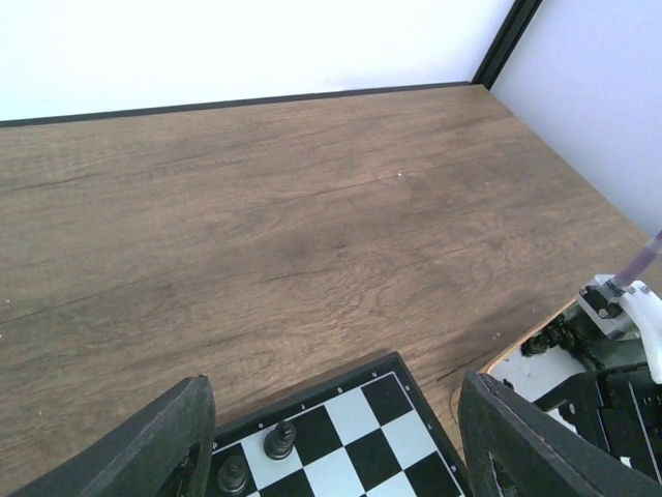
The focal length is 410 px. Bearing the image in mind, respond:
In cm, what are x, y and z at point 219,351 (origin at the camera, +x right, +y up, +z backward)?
(-9.1, -7.8, -31.9)

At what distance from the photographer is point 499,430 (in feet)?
0.242

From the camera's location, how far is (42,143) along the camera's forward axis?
406 mm

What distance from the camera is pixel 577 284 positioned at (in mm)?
463

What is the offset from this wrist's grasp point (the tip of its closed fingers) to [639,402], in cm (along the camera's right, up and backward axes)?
(17.2, -5.1, -13.2)

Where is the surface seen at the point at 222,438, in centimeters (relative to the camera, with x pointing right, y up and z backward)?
(-7.4, -12.3, -26.7)

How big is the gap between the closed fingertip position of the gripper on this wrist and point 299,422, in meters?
0.209

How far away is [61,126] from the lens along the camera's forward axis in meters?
0.426

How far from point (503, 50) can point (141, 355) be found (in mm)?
744

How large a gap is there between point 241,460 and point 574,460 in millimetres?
247

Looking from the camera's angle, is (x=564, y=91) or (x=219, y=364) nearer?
(x=219, y=364)

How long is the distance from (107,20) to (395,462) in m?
0.490

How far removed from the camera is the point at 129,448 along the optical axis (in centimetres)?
6.1

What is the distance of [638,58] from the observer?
56.3 centimetres

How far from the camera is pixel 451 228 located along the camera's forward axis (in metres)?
0.470

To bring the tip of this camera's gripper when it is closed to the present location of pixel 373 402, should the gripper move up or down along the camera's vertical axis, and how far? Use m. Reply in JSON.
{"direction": "down", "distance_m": 0.079}

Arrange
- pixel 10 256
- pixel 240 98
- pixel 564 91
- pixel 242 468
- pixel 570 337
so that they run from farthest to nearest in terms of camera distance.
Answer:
pixel 564 91 → pixel 240 98 → pixel 570 337 → pixel 10 256 → pixel 242 468

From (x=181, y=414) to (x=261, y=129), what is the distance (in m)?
0.464

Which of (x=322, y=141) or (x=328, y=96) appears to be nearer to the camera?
(x=322, y=141)

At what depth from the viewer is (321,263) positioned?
395mm

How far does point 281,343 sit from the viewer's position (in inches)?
13.19

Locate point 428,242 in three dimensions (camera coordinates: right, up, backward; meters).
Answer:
(0.103, 0.010, -0.447)

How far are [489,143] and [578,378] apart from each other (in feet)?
1.425

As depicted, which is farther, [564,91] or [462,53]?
[462,53]

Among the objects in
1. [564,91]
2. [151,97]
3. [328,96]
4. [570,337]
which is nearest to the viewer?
[570,337]

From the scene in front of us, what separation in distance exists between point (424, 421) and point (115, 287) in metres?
0.269

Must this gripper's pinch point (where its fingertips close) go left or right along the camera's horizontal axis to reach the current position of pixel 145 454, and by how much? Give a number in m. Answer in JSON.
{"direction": "left", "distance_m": 0.030}
